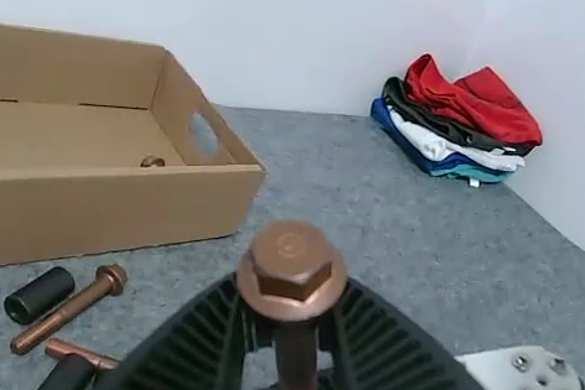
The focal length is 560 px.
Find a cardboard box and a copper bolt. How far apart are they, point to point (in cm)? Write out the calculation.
Cardboard box: pixel (46, 120), depth ≈ 45.7 cm
Copper bolt: pixel (111, 276), depth ≈ 34.0 cm
Offset in the image plane ≈ 14.5 cm
Depth offset = 45.7 − 34.0 = 11.7 cm
Distance = √(offset in the image plane² + depth offset²) = √(14.5² + 11.7²) = 18.6 cm
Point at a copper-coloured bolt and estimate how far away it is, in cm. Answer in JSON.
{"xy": [57, 349], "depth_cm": 29.5}
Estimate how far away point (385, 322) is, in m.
0.100
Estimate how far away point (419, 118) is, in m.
0.696
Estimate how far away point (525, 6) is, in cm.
74.1
